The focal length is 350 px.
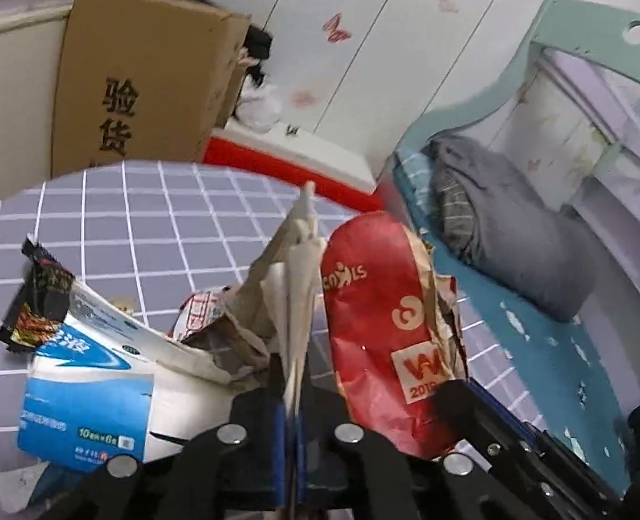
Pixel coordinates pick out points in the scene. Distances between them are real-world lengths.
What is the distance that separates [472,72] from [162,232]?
1609 mm

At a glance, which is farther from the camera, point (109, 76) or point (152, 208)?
point (109, 76)

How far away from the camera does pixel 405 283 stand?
6.11 inches

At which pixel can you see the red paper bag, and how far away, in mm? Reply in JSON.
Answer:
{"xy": [387, 328], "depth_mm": 154}

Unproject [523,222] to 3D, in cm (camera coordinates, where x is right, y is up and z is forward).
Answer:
(75.0, 14.2, 112.9)

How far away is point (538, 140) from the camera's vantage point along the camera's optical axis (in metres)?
1.521

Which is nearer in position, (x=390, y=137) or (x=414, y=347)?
(x=414, y=347)

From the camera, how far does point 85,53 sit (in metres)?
0.636

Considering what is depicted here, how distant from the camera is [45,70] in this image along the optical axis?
0.608 metres

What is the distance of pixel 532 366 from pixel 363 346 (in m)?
1.057

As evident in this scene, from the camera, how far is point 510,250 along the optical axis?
3.627ft

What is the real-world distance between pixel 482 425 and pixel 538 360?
3.672ft

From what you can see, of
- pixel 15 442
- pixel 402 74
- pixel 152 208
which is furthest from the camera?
pixel 402 74

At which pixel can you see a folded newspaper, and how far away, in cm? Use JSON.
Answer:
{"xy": [299, 265], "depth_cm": 10.5}

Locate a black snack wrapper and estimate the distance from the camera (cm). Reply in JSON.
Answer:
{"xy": [40, 305], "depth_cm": 14.8}

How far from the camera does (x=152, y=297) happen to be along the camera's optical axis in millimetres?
213

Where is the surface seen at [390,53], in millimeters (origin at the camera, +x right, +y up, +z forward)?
(323, 891, 1315)

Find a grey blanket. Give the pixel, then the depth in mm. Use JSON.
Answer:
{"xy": [510, 237], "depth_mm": 1099}

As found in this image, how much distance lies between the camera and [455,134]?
4.950 feet

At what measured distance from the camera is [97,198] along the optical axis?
9.85 inches

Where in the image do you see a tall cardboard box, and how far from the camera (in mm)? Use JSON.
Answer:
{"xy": [145, 83], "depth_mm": 724}

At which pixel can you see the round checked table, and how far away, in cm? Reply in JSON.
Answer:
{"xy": [111, 214], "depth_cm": 24.6}

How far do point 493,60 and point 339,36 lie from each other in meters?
0.721
